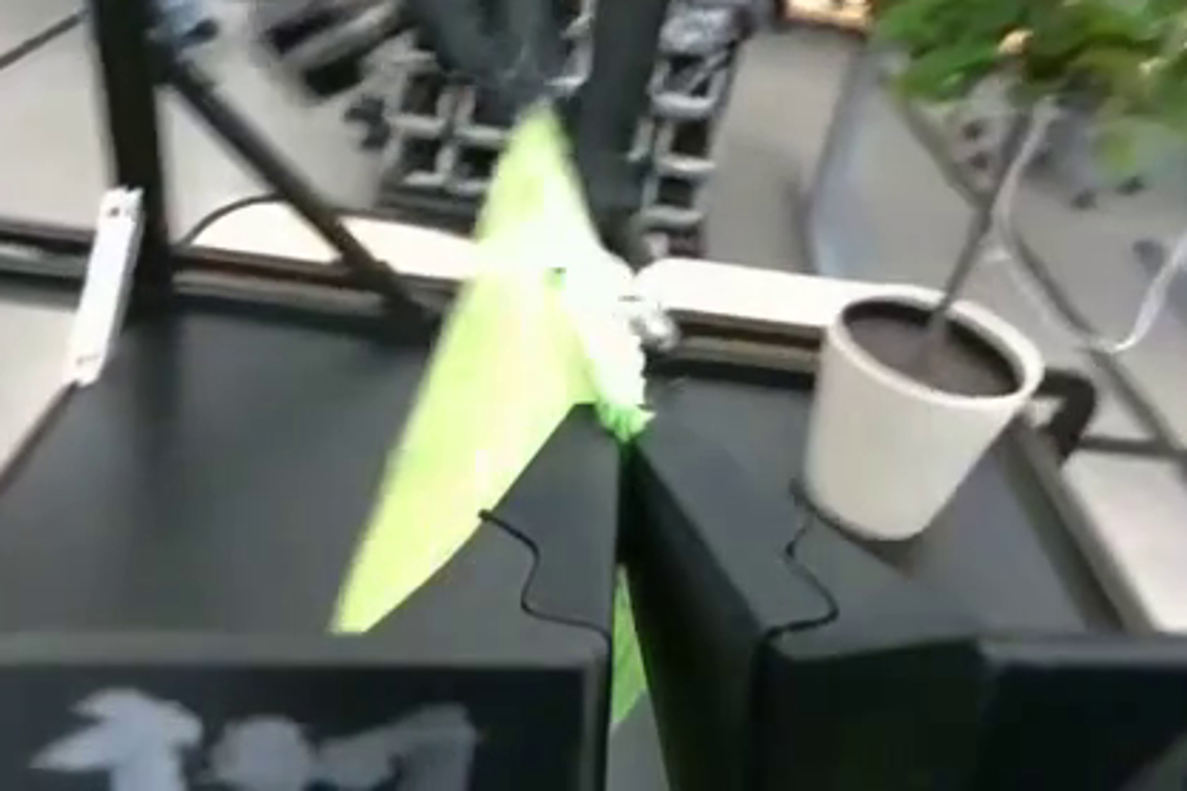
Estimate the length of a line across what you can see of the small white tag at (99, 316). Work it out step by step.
Physical size ≈ 14.9 cm
Endpoints: (84, 384), (127, 193)
Size in pixels = sqrt((127 - 84)^2 + (384 - 193)^2) = 196 px
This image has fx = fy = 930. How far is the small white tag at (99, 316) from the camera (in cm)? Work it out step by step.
Depth = focal length * physical size / size in pixels = 930 * 14.9 / 196 = 70.7 cm
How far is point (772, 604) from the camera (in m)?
0.06
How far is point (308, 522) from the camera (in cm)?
59.4
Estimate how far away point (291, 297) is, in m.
0.78
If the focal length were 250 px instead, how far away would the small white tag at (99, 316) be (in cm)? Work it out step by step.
Depth = focal length * physical size / size in pixels = 250 * 14.9 / 196 = 19.0 cm
